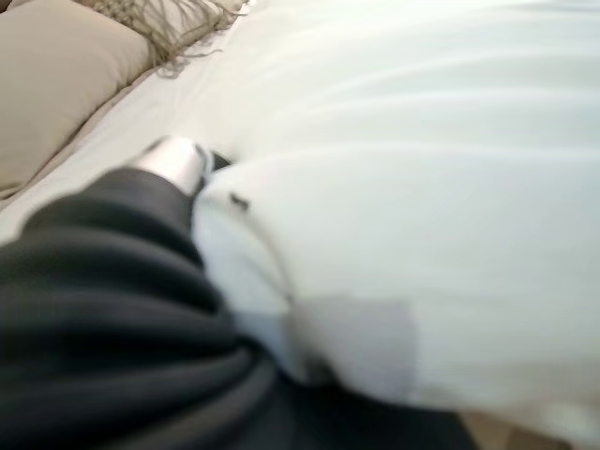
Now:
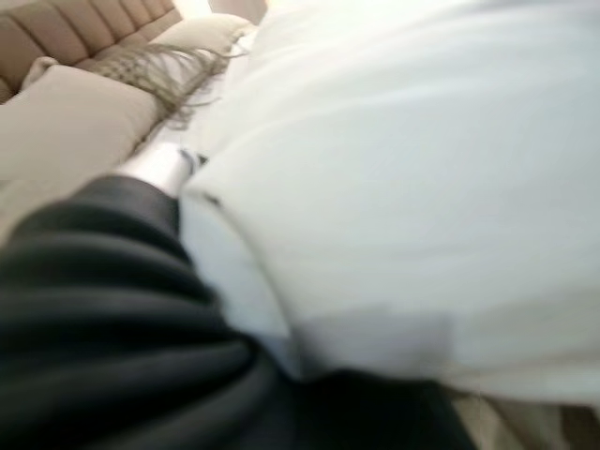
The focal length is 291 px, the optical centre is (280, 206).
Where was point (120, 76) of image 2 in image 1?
[114, 14]
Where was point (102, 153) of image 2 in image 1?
[81, 89]
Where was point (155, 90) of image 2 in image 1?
[149, 34]
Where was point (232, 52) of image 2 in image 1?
[240, 11]
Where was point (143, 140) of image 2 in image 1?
[129, 84]
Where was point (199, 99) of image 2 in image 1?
[196, 51]
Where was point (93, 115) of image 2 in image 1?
[76, 48]
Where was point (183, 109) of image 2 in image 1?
[177, 58]
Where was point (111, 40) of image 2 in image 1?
out of view
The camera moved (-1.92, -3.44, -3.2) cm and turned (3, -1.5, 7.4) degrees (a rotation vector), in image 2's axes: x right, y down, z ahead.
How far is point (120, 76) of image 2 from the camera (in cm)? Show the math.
Match in image 1: (114, 14)
Lens distortion: too large to triangulate
Depth by eye: about 92.1 cm
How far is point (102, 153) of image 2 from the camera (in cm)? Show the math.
Match in image 1: (81, 89)
Lens distortion: too large to triangulate
Depth by eye: about 67.6 cm
